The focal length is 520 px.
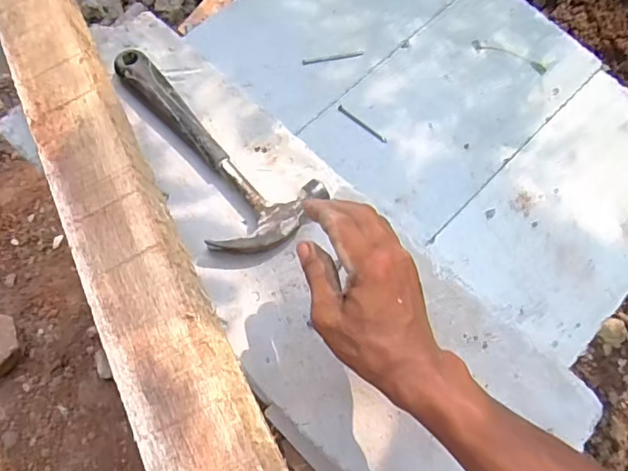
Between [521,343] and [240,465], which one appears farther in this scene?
[521,343]

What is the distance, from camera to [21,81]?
0.385 meters

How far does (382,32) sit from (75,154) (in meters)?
0.447

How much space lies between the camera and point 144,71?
0.495m

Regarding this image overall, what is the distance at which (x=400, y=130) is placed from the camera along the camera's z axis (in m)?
0.618

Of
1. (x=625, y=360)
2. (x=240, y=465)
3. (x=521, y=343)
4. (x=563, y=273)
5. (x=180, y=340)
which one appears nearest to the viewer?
(x=240, y=465)

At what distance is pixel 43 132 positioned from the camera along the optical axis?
1.193 ft

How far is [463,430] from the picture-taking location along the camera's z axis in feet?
0.929

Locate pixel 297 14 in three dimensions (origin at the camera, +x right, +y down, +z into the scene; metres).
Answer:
(-0.022, -0.284, 0.669)

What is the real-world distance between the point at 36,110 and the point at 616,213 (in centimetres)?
58.7

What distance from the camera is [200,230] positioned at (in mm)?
471

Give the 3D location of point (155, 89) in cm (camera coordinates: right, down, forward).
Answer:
(-14.9, -13.7, 48.9)

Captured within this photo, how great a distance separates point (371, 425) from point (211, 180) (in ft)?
0.841

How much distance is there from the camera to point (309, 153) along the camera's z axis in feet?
1.646

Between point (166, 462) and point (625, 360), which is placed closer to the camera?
point (166, 462)

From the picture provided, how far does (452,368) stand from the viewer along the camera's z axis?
1.022ft

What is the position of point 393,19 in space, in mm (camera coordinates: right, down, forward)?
(103, -279, 670)

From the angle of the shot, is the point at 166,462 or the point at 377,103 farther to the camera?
the point at 377,103

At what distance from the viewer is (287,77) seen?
0.640 metres

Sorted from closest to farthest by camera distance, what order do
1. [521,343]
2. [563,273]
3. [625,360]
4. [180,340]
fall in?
[180,340]
[521,343]
[563,273]
[625,360]

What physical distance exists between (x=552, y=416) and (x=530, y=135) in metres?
0.343

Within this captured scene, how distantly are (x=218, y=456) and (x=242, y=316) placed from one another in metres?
0.187

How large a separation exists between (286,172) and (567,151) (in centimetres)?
35.7
